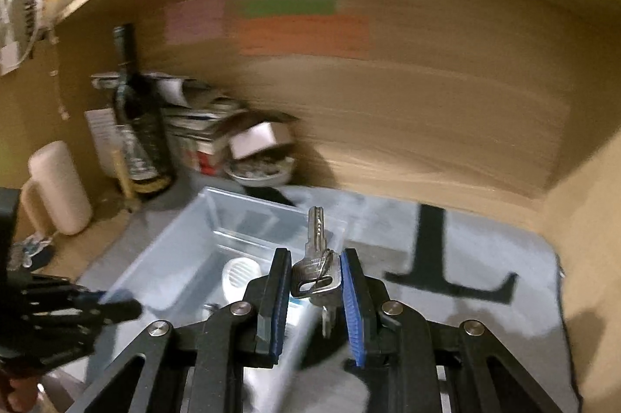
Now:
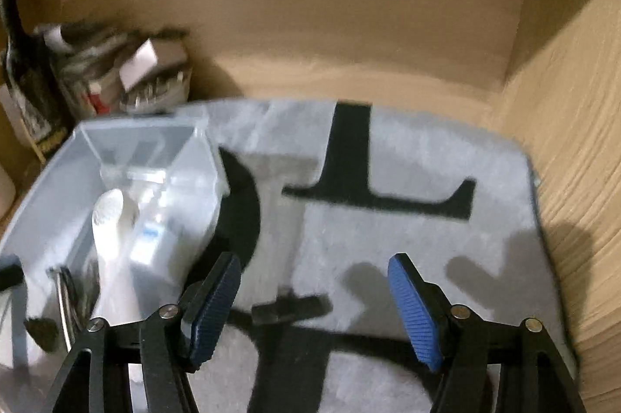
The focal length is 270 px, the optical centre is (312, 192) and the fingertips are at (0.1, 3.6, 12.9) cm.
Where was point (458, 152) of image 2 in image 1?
[507, 250]
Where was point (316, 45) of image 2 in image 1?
[406, 152]
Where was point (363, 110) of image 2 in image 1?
[439, 212]
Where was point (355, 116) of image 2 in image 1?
[434, 217]
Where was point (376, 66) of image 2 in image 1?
[449, 174]
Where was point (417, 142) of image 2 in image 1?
[478, 241]
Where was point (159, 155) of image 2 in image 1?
[273, 228]
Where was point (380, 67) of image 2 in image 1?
[454, 175]
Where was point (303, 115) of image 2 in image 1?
[395, 213]
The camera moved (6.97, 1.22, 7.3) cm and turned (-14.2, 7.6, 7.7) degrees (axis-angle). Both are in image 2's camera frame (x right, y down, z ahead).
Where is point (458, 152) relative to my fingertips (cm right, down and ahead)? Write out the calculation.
In image 1: (507, 250)
Lens distortion: too large to triangulate
Depth by eye ≈ 23.6 cm
Right of the camera ≈ 14.3 cm
Down from the camera ≈ -3.9 cm
From the fingertips = (right, down, depth) - fingertips = (14.3, -3.9, 23.6) - (0.1, 3.6, 12.9) = (14.2, -7.5, 10.7) cm
Would closing now pinch that exact spot? no
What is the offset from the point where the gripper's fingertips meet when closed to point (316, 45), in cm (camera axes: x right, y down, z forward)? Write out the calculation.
In image 1: (406, 152)
Lens distortion: too large to triangulate
Depth by eye ≈ 29.1 cm
Right of the camera ≈ 0.4 cm
Down from the camera ≈ -17.7 cm
From the fingertips = (right, down, depth) - fingertips = (0.4, -17.7, 29.1) - (0.1, 3.6, 12.9) = (0.3, -21.3, 16.2) cm
Would closing now pinch that exact spot? no
